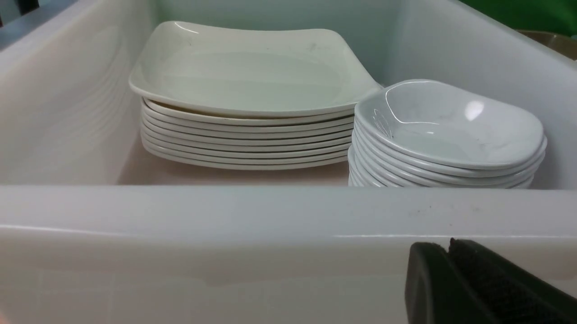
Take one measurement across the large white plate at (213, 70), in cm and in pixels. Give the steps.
True span ≈ 24.8 cm
Opposite edges: (135, 65), (371, 77)
Apparent span = sqrt((371 - 135)^2 + (77 - 65)^2) = 236 px
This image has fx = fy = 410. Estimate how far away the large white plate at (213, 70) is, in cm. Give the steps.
Depth = focal length * true span / apparent span = 410 * 24.8 / 236 = 43.1 cm
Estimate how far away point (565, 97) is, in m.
0.301
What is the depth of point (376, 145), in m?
0.284
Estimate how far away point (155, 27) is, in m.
0.549
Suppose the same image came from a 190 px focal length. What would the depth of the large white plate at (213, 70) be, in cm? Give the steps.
Depth = focal length * true span / apparent span = 190 * 24.8 / 236 = 20.0 cm
